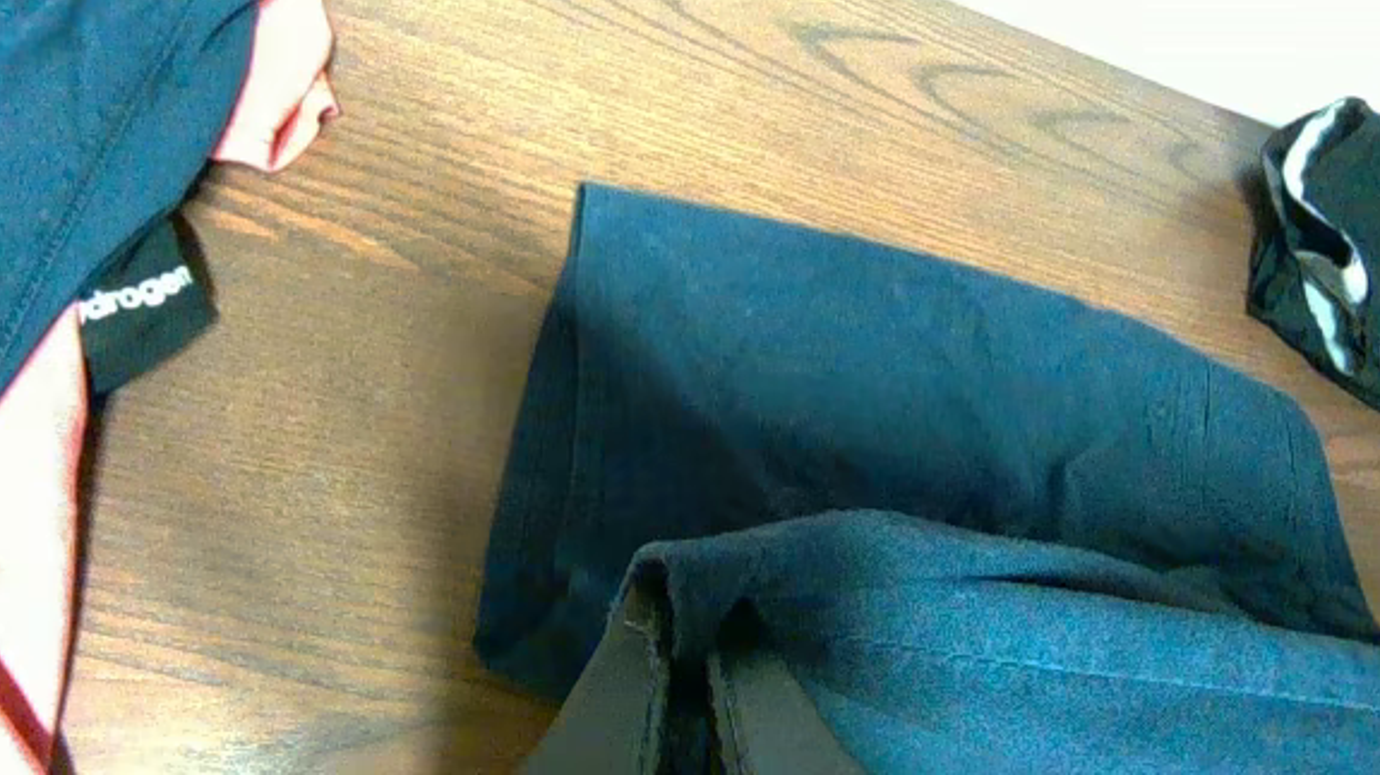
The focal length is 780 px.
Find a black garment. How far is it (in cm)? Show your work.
Position in the image: (1350, 255)
Edges: (1348, 99), (1348, 389)
Size in the image = 389 − 99 = 290 px
Actual size ≈ 21.7 cm
Depth = focal length × actual size / size in the image = 780 × 21.7 / 290 = 58.4 cm
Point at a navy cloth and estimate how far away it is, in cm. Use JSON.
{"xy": [790, 370], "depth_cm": 40.6}
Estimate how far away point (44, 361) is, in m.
0.269
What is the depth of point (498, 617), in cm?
31.0
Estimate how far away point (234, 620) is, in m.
0.281
